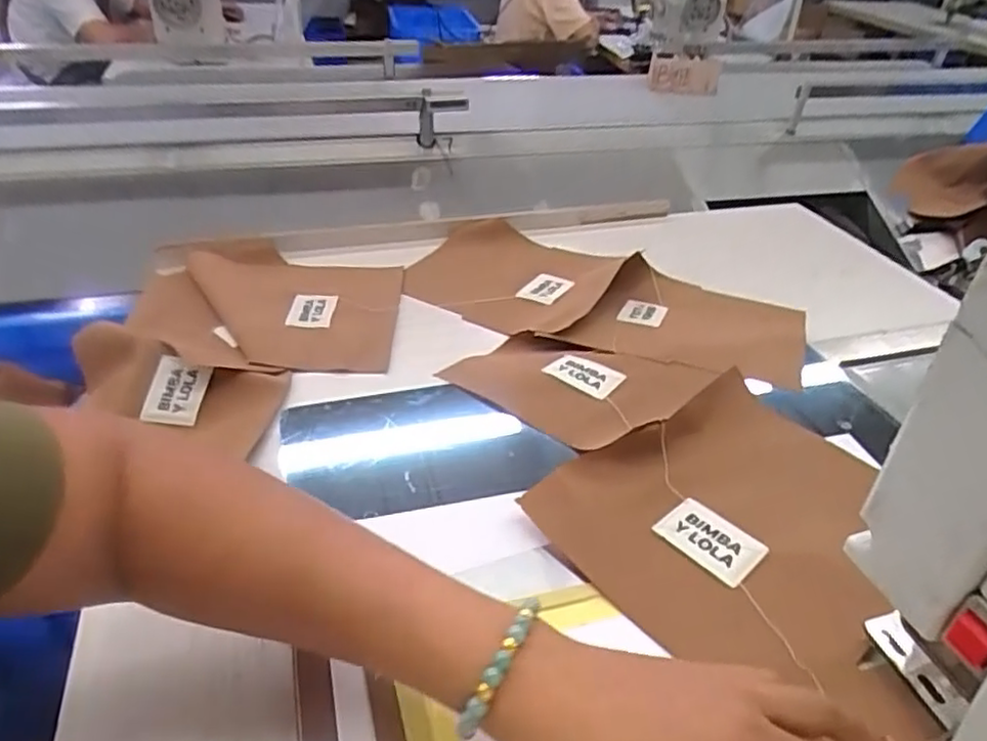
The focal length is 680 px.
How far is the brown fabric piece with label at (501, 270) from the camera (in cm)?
70.7
